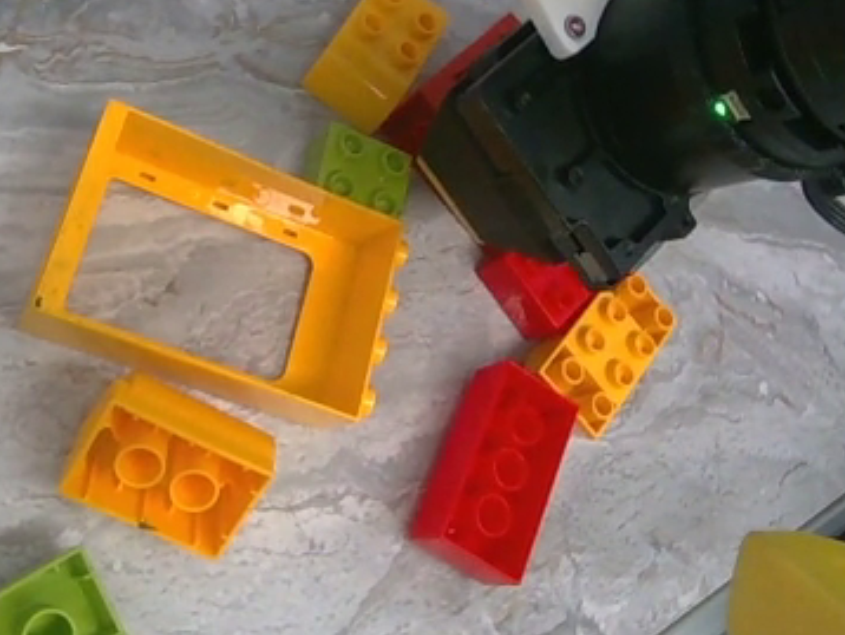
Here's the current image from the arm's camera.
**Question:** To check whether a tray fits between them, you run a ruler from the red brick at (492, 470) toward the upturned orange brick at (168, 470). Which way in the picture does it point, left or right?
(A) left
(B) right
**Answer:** (A) left

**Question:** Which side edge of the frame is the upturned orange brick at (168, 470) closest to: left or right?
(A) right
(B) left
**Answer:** (B) left

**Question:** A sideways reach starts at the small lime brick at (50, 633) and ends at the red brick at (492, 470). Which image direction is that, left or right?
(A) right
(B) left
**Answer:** (A) right

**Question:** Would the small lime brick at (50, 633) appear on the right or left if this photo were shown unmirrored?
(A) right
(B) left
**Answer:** (B) left

